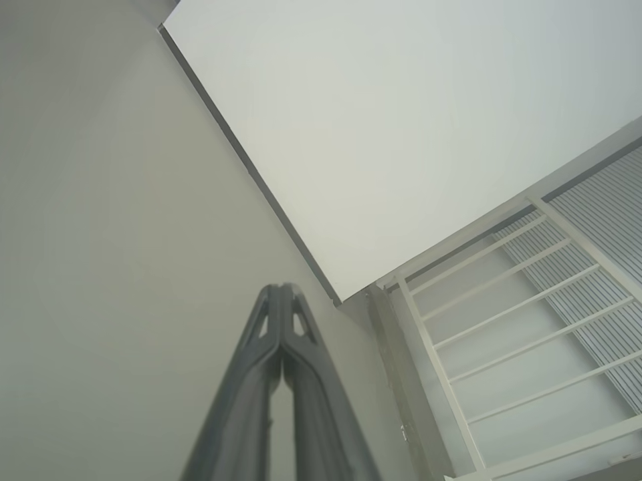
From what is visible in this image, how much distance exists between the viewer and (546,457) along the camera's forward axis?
1.002 metres

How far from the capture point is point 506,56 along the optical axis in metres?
0.973

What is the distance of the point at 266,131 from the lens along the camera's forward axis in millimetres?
1146

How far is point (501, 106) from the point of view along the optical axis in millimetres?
1004

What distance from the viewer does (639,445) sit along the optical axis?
94.1 centimetres

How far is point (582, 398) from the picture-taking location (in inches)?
41.96

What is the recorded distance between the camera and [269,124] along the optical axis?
114.2cm

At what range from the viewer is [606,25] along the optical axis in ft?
2.898

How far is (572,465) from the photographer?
3.283 ft
